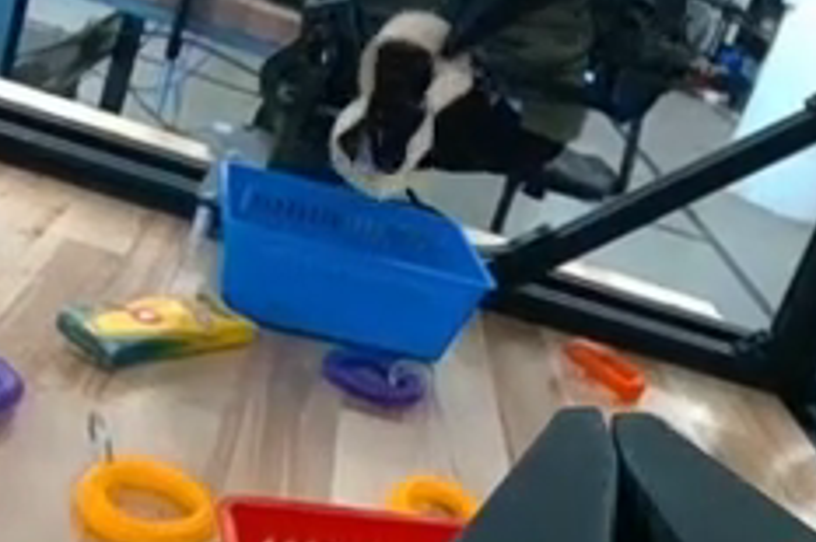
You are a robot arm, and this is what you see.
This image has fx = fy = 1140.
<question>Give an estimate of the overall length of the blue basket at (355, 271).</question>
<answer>14.0 cm</answer>
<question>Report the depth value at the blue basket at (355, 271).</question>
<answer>60.9 cm</answer>
